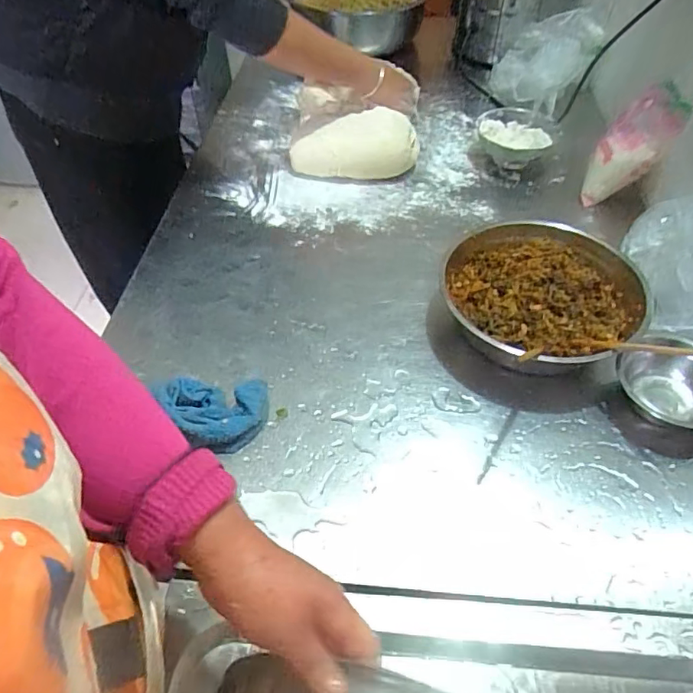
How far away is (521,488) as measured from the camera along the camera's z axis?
57.5 centimetres

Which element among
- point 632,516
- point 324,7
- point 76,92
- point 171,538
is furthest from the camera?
point 324,7

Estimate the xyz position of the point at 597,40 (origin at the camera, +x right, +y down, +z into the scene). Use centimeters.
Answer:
(48.8, -59.5, 103.7)

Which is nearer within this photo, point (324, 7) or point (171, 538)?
point (171, 538)

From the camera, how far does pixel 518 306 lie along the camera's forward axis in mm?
651

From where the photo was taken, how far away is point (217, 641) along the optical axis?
19.53 inches

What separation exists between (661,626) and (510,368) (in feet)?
0.999

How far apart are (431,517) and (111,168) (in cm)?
84.4

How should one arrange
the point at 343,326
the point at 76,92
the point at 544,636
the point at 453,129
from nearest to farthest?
the point at 544,636 → the point at 343,326 → the point at 76,92 → the point at 453,129

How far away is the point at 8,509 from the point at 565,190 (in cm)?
91.8

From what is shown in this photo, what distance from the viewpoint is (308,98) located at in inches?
40.74

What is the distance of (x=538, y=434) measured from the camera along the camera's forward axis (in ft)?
2.008

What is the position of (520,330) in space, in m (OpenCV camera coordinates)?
(0.212, -0.020, 0.650)

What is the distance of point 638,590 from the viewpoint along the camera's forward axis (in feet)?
1.643

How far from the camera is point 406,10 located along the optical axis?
1192 millimetres

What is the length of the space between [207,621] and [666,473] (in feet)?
1.631

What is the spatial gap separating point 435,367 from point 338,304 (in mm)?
173

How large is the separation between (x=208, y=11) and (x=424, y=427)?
2.237 ft

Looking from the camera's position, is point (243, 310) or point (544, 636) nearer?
point (544, 636)

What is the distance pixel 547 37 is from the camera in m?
1.078

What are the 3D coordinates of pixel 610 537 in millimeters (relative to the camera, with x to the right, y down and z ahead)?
(265, 191, 536)

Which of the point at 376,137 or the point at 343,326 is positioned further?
the point at 376,137

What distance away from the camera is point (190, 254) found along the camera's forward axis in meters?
0.840
